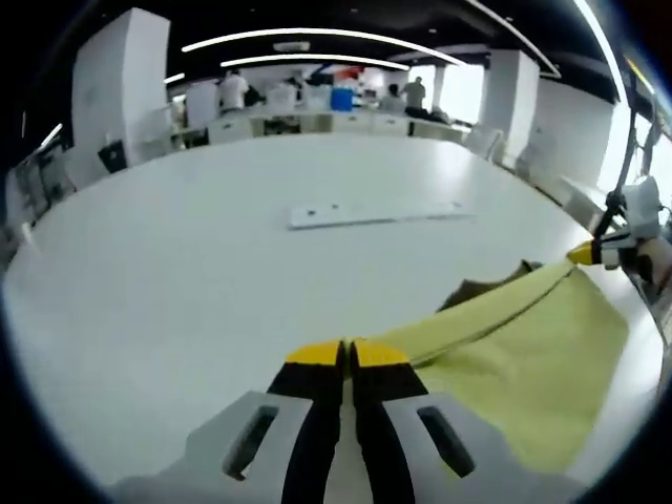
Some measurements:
What's the depth to the spot at (359, 86)? I need it in mm.
4721

Depth to the spot at (476, 165), please. I need it in mm.
593

What is the Euclidean distance between the spot at (392, 159) and the spot at (476, 165)? I need it in mm.
326

Could you tell me how far apart the spot at (358, 82) and the spot at (502, 211) really are? I need it in mm.
6132

Identify the one closer to the camera: the spot at (358, 82) or the spot at (429, 277).
spot at (429, 277)

The spot at (348, 75) closer than 8000mm to the lens?
Yes

